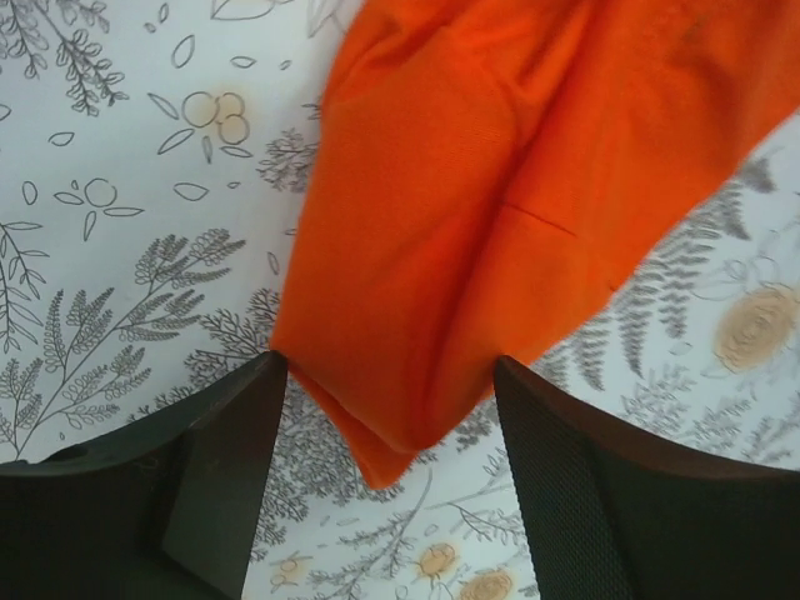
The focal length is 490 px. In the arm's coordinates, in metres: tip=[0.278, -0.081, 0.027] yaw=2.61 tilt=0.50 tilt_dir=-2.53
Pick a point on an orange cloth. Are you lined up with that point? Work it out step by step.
Orange cloth: at (515, 146)
Going straight down, the gripper lands at: (385, 363)
Error right in the picture ≈ 0.039 m
Error up in the picture ≈ 0.062 m
Picture right, in the arm's axes = (cos(yaw), sin(yaw)) = (cos(2.61), sin(2.61)) = (-0.862, 0.507)
Picture up, in the arm's axes = (-sin(yaw), cos(yaw)) = (-0.507, -0.862)
Move = error right · picture right + error up · picture up = 0.039 · (-0.862, 0.507) + 0.062 · (-0.507, -0.862) = (-0.065, -0.034) m
Target = tip + move = (0.278, -0.081) + (-0.065, -0.034) = (0.213, -0.115) m
Distance to move = √((-0.065)² + (-0.034)²) = 0.073 m
Lined up (within 0.02 m)? 0.073 ≥ 0.02, so no
